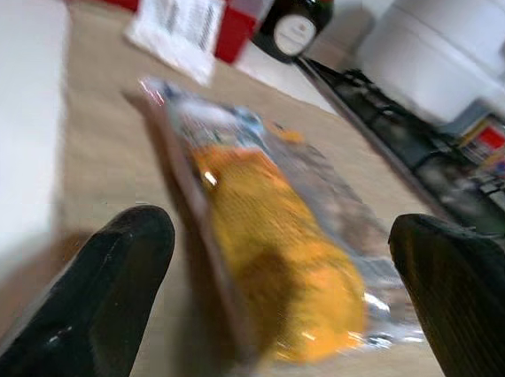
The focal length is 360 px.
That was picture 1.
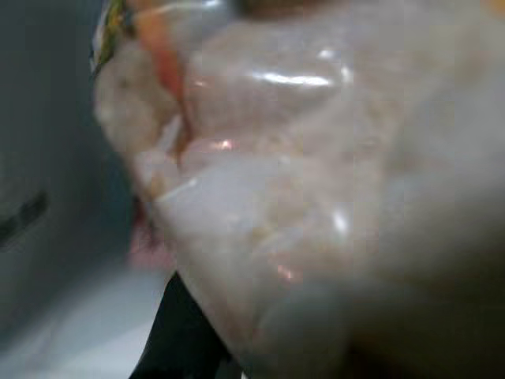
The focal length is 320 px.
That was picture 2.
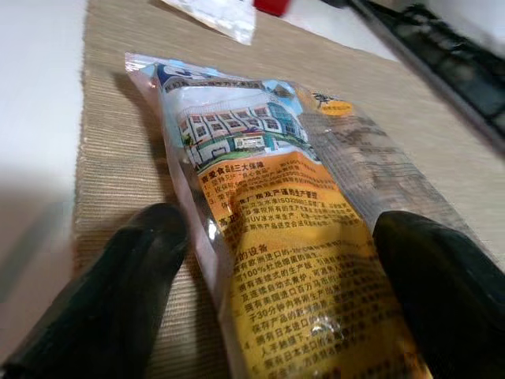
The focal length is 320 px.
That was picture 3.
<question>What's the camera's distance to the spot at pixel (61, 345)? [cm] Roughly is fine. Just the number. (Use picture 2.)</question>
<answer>20</answer>
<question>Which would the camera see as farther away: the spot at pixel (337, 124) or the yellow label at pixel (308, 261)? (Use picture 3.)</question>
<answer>spot at pixel (337, 124)</answer>
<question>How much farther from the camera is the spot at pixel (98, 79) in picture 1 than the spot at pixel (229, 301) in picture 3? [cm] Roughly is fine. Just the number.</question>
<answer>13</answer>
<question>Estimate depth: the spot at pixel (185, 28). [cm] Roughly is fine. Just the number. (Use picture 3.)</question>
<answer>20</answer>
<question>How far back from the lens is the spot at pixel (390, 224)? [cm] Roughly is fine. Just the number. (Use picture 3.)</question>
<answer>9</answer>
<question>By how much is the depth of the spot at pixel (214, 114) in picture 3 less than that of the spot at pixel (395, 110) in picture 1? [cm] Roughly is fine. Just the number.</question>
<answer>40</answer>
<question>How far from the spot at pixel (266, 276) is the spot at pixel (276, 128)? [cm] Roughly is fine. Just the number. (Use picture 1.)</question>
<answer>13</answer>
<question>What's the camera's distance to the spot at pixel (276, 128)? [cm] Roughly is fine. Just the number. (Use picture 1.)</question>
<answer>23</answer>
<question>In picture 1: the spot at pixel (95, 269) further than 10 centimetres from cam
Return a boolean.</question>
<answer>false</answer>
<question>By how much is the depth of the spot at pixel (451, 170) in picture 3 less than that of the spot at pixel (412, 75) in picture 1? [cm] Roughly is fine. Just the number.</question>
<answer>25</answer>
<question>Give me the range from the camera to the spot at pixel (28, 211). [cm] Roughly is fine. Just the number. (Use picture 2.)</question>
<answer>23</answer>
